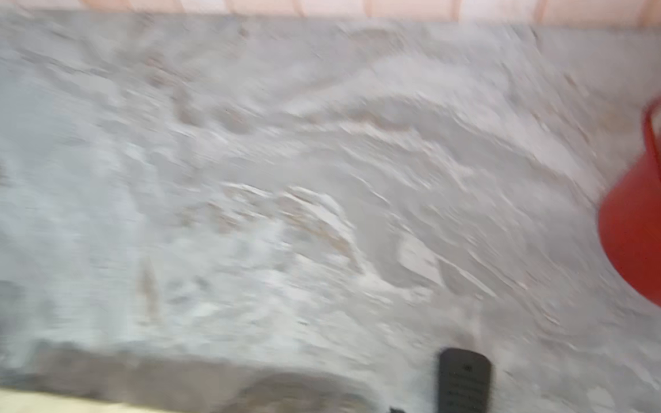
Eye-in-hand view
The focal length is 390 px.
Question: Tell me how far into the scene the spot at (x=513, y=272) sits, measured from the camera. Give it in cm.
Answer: Approximately 24.0 cm.

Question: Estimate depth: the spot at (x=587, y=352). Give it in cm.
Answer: I'd estimate 21.3 cm.

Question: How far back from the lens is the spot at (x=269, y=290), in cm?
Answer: Approximately 25.6 cm.

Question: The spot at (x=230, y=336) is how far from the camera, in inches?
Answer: Looks like 9.6 in.

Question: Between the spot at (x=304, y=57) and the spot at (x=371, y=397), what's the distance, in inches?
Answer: The distance is about 11.0 in.

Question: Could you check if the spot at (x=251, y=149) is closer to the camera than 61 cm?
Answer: yes

